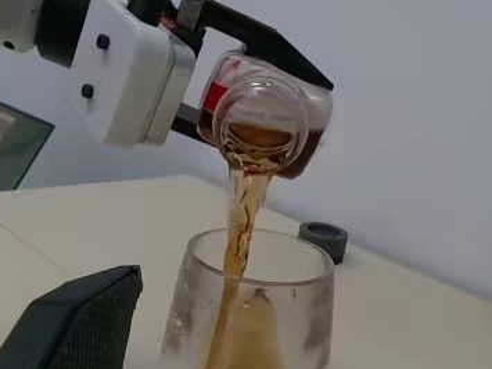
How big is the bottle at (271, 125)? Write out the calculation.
True size ≈ 5.7 cm
Edge pixels: (204, 94), (317, 147)
Apparent size = √((317 − 204)² + (147 − 94)²) = 125 px
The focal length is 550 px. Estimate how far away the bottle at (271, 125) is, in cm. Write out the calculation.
Distance = focal length × true size / apparent size = 550 × 5.7 / 125 = 25.1 cm
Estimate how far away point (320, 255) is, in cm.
23.8
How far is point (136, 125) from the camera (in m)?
0.210
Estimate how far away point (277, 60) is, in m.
0.272
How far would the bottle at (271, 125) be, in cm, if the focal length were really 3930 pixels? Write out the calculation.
Distance = focal length × true size / apparent size = 3930 × 5.7 / 125 = 179.2 cm
